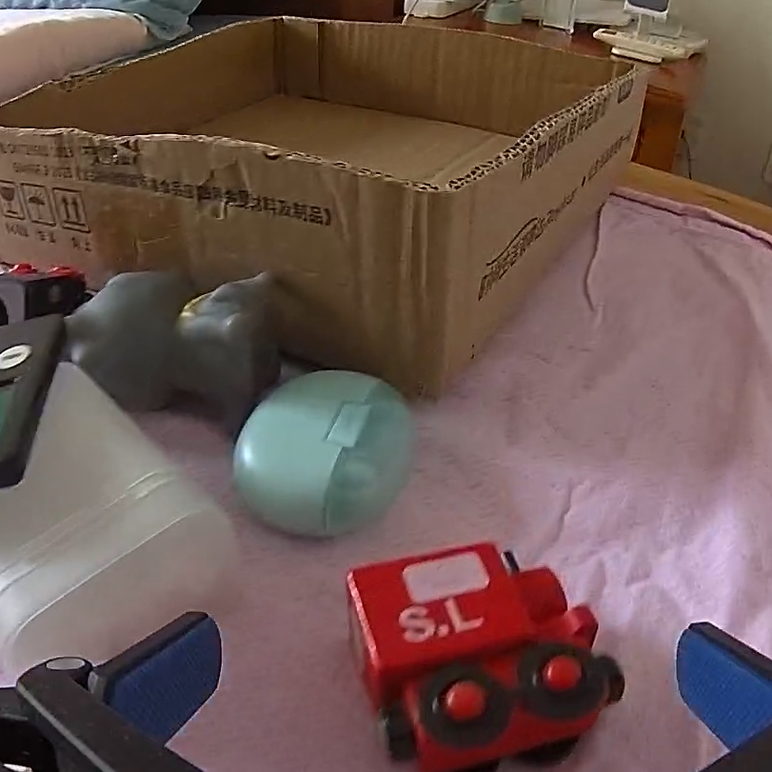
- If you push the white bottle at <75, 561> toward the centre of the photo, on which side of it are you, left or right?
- left
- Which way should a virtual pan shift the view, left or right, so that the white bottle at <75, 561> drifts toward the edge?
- right
